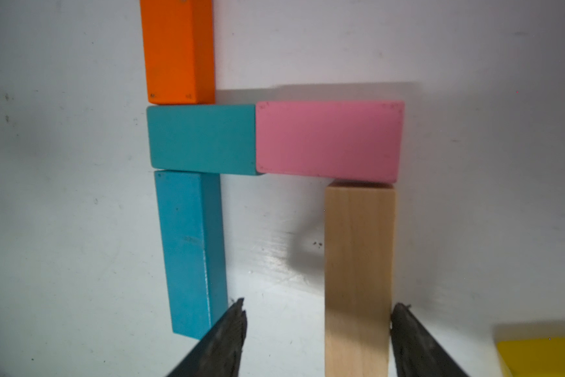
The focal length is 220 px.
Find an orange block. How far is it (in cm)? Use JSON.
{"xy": [179, 47], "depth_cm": 9.7}
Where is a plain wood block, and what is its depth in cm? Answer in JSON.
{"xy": [359, 266], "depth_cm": 9.1}
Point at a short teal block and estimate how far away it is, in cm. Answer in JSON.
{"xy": [202, 138], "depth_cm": 10.1}
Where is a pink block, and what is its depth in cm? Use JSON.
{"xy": [329, 140], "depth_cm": 8.8}
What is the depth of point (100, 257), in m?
0.15
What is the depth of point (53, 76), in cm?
13.4
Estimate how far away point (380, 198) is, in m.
0.09
